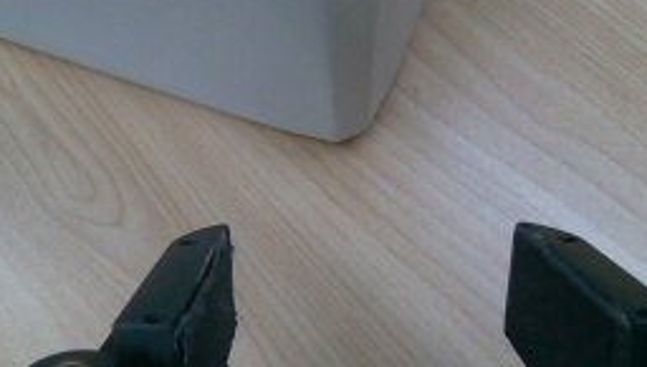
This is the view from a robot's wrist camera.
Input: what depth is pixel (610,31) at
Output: 19.5 cm
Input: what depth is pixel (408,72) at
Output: 19.4 cm
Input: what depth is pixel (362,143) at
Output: 18.6 cm
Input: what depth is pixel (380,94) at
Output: 16.7 cm
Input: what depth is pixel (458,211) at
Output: 17.5 cm
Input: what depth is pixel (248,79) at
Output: 15.4 cm
